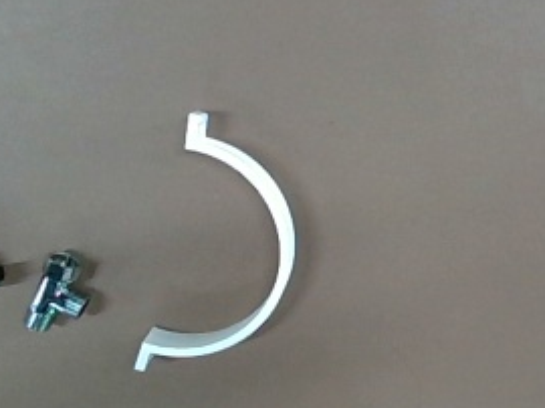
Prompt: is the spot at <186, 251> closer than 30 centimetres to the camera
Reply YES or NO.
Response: NO

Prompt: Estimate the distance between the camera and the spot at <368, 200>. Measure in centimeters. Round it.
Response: ~56 centimetres

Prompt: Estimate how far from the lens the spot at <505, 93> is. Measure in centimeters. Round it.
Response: ~53 centimetres

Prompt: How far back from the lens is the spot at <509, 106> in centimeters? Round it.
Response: ~53 centimetres

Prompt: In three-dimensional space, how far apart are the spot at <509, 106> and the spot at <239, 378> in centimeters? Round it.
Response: ~29 centimetres

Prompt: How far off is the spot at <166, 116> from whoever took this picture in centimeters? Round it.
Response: ~58 centimetres

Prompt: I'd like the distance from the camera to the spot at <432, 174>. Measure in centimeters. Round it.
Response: ~55 centimetres

